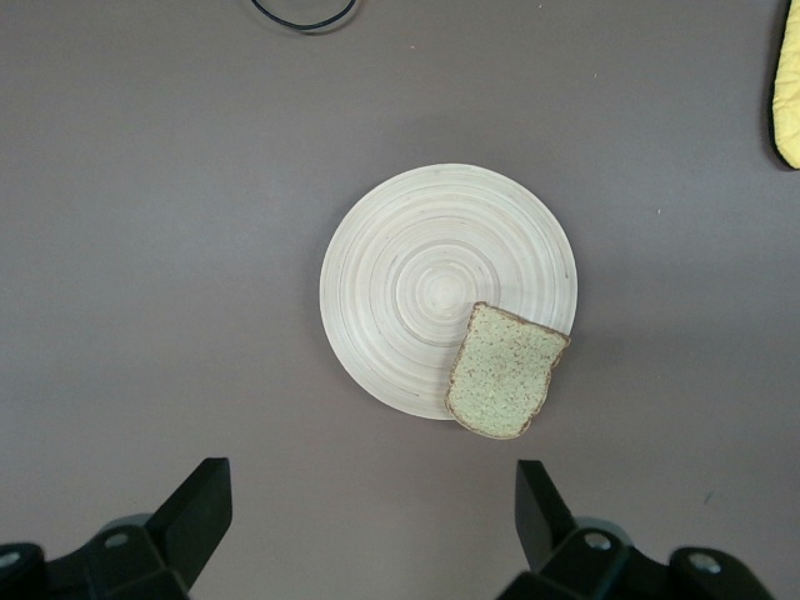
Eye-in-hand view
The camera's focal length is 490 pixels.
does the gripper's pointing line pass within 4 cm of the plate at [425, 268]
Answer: no
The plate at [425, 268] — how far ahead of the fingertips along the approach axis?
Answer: 43.9 cm
